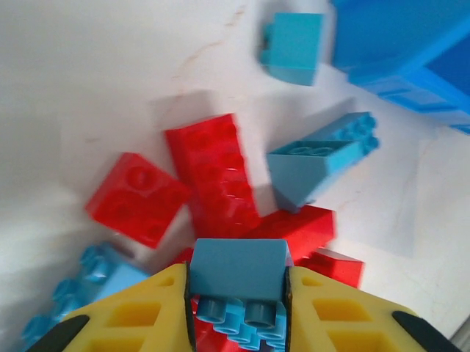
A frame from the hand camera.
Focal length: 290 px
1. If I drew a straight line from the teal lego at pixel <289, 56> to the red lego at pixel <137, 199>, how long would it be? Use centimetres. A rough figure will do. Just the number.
11
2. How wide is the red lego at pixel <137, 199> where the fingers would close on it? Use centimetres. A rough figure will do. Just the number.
3
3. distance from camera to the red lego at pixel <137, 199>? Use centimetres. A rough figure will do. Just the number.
12
